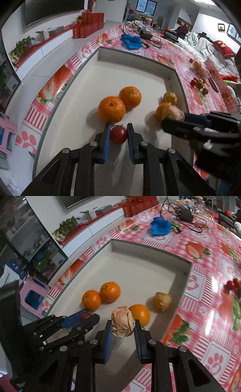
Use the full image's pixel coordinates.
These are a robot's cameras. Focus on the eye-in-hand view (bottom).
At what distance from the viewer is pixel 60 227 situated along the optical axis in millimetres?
1080

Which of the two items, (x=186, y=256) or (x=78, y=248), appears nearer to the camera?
(x=186, y=256)

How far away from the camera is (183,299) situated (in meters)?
0.156

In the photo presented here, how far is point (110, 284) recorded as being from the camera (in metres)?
0.168

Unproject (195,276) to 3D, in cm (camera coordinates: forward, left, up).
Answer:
(16.8, -16.0, 3.9)

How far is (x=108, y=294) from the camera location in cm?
16.8

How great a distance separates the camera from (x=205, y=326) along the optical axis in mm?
119

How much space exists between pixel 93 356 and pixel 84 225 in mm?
1763

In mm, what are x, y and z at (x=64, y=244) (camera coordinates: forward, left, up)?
(1124, 798, 702)

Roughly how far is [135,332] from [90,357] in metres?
0.054

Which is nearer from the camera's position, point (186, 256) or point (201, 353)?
point (201, 353)

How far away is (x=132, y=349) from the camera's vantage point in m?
0.138

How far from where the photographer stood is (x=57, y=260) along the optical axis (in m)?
1.179

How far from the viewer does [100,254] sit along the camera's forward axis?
239 millimetres

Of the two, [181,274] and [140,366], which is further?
[181,274]

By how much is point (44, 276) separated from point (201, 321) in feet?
5.244

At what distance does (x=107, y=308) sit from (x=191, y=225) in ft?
1.510
